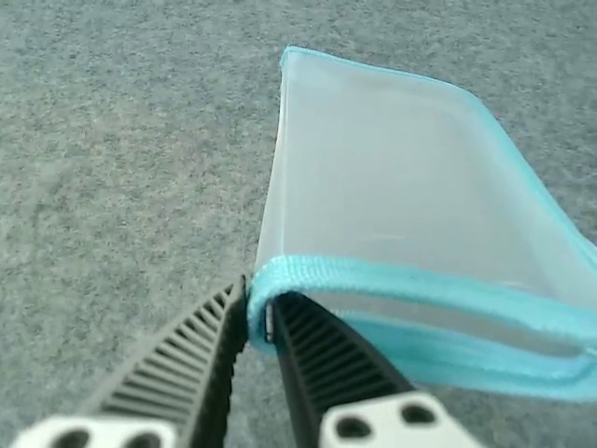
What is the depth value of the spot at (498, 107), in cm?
24.5 centimetres.
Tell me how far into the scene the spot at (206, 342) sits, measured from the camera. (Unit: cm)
9.7 centimetres.
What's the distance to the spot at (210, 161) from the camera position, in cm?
22.7 centimetres.
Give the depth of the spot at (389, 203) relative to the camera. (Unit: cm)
19.7 centimetres.
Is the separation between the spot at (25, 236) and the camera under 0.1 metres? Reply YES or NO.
NO.
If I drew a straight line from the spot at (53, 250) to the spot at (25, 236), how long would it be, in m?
0.017 metres.
